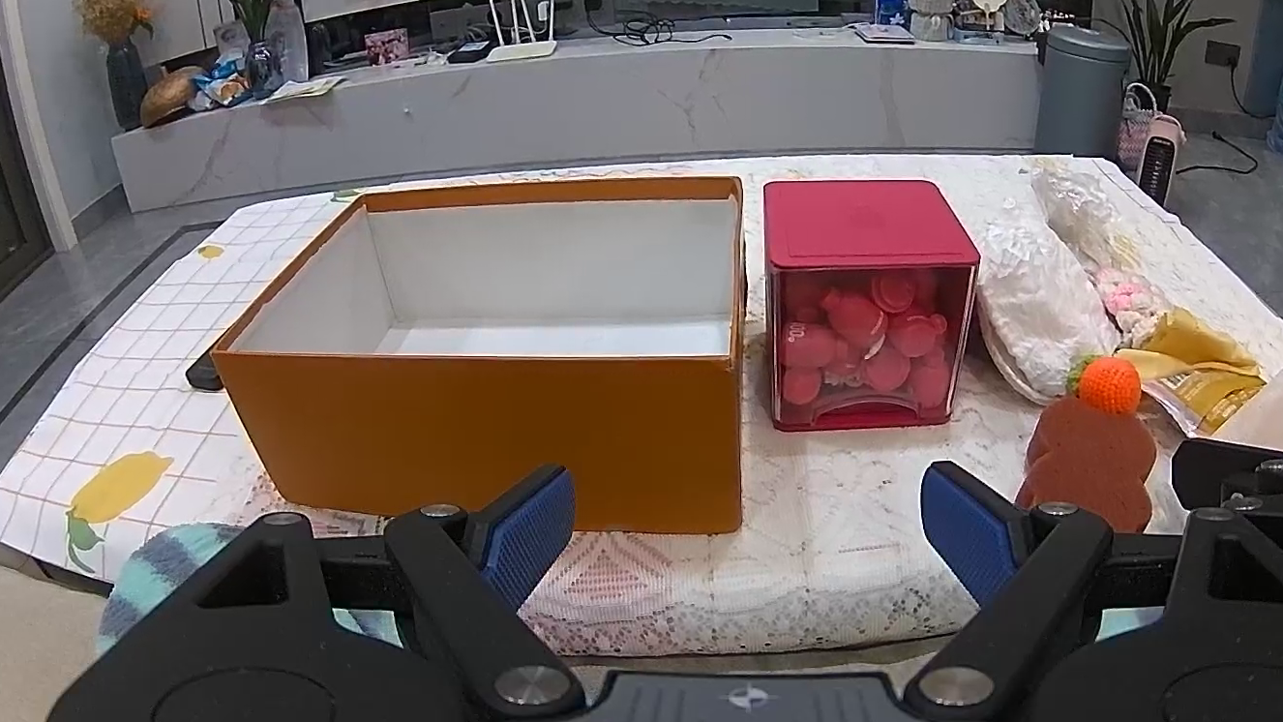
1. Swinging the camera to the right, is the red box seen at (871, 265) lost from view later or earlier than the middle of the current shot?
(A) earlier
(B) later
B
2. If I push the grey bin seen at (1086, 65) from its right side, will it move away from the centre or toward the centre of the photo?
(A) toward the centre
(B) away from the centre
A
